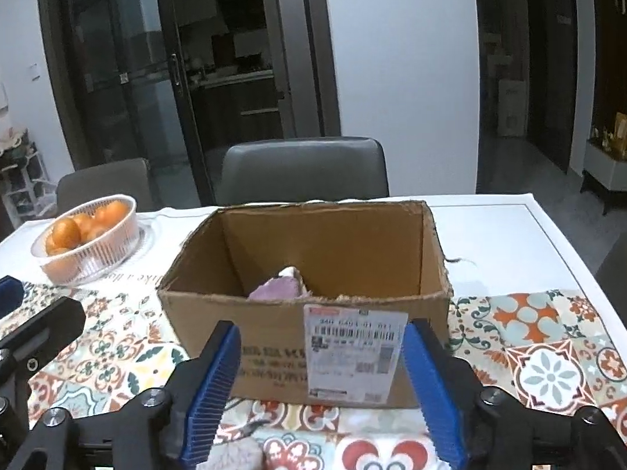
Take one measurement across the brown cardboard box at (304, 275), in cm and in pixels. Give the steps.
Real size ≈ 20.0 cm
Edges: (303, 204), (306, 403)
Size in pixels = sqrt((306 - 303)^2 + (403 - 204)^2) = 199 px
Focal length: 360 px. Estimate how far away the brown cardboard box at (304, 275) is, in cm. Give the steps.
Distance = focal length * real size / size in pixels = 360 * 20.0 / 199 = 36.2 cm
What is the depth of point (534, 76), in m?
2.740
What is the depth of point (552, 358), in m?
0.321
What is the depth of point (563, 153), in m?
2.381
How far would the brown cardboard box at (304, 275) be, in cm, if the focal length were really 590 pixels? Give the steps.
Distance = focal length * real size / size in pixels = 590 * 20.0 / 199 = 59.3 cm
